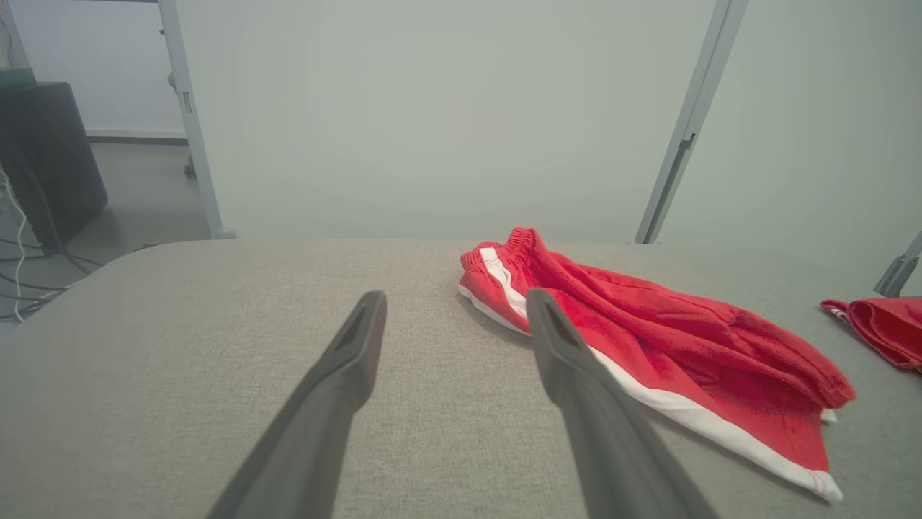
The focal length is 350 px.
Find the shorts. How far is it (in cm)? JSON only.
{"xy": [649, 339], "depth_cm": 27.2}
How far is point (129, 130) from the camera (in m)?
2.181
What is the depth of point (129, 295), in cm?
31.8
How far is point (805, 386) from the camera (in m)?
0.236
